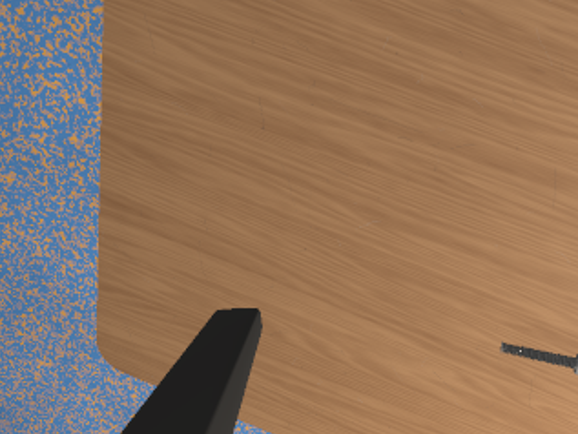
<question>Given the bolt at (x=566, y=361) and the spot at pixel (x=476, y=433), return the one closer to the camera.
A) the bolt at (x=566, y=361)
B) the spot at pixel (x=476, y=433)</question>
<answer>A</answer>
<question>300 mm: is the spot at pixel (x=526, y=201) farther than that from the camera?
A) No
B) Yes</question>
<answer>A</answer>
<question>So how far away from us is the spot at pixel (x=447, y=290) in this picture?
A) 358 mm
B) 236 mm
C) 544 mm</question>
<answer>B</answer>
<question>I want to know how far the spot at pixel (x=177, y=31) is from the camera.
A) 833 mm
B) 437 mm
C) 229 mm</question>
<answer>C</answer>
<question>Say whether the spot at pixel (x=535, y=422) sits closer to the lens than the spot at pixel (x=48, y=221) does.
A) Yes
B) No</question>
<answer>A</answer>
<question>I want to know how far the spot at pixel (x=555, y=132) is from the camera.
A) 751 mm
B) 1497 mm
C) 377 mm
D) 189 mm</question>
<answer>D</answer>
